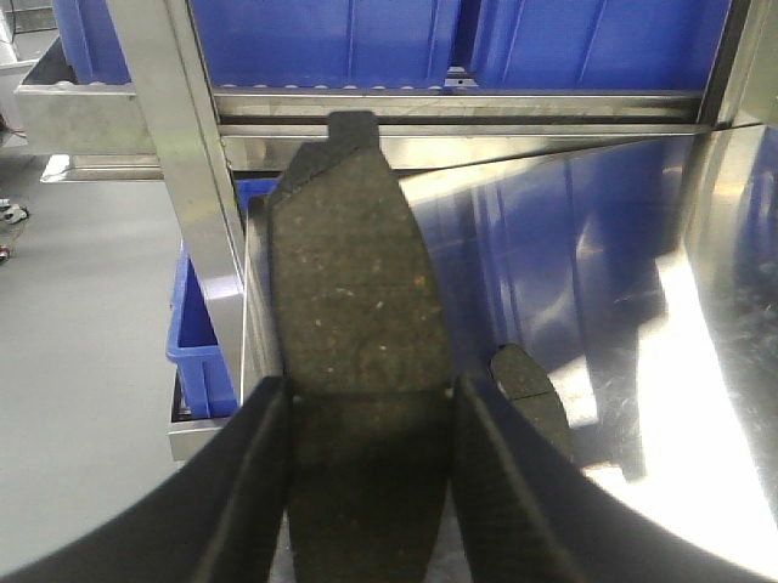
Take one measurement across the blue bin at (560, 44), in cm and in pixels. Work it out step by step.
True size: about 27.7 cm
Endpoints: (473, 44), (717, 44)
Size in pixels = 717 - 473 = 244 px
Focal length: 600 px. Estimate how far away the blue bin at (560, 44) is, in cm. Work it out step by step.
Depth = focal length * true size / size in pixels = 600 * 27.7 / 244 = 68.1 cm
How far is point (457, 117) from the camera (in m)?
0.69
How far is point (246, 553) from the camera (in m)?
0.07
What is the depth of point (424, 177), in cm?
65.9
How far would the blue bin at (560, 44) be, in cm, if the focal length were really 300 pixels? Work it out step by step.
Depth = focal length * true size / size in pixels = 300 * 27.7 / 244 = 34.1 cm
